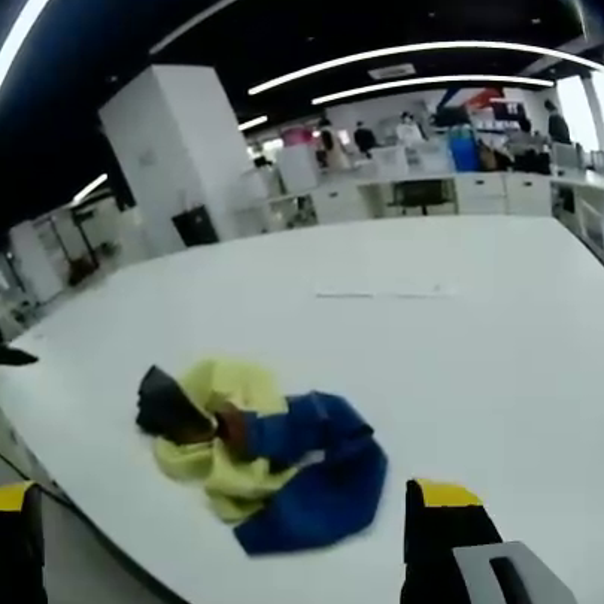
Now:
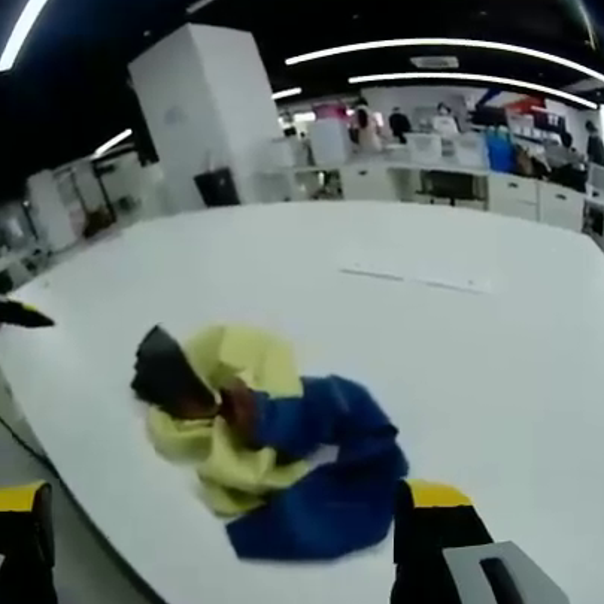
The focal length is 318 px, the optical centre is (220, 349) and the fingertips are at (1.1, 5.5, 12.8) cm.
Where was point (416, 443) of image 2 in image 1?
[394, 439]
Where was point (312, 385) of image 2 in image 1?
[295, 402]
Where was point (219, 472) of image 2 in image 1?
[222, 483]
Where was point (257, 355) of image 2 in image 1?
[243, 381]
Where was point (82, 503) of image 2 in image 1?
[98, 524]
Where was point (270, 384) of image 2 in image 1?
[257, 404]
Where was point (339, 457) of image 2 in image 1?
[325, 458]
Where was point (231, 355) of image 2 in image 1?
[222, 384]
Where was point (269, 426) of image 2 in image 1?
[260, 440]
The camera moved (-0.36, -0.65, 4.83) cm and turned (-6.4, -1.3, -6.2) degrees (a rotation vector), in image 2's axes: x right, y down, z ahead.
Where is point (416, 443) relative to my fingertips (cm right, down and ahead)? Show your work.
Same point in image 1: (394, 439)
Lens distortion: too large to triangulate
Depth ~ 24.9 cm
Right of the camera ~ 18.5 cm
Down from the camera ~ 9.0 cm
Offset = (right, down, depth) - fingertips = (18.5, 9.0, 24.9) - (1.1, 5.5, 12.8) = (17.4, 3.5, 12.1) cm
Between the fingers? no
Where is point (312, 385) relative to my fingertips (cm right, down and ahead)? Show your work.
Same point in image 1: (295, 402)
Lens distortion: small
With the camera's turn undone = (295, 402) rotated by (6.4, 1.3, 6.2) degrees = (297, 374)
Shift in x = 297 - 312 = -15 px
Pixels from centre = 297 - 220 = 77 px
Depth = (focal length * move right - pixels from centre * move ahead) / shift = (318 * (-0.36) - 77 * 4.83) / (-15) = (-114.48 - 371.91) / (-15) = -486.39 / (-15) = 32.4 cm
Right of the camera ~ 9.7 cm
Down from the camera ~ 3.9 cm
Offset = (right, down, depth) - fingertips = (9.7, 3.9, 32.4) - (1.1, 5.5, 12.8) = (8.6, -1.6, 19.6) cm
Between the fingers? no
